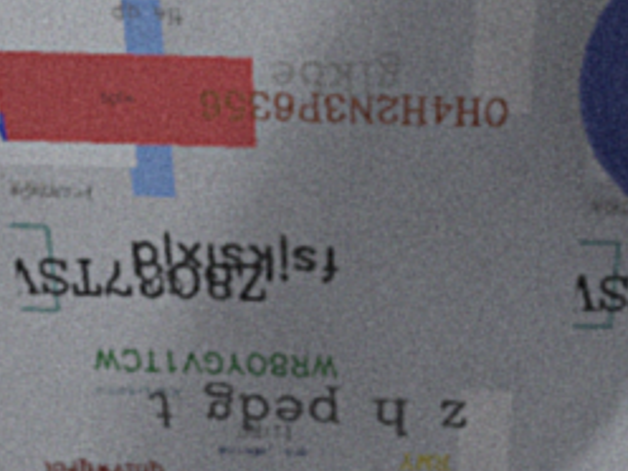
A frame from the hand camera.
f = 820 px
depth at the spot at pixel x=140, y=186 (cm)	24.2
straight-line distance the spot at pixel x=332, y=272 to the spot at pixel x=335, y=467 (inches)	2.6
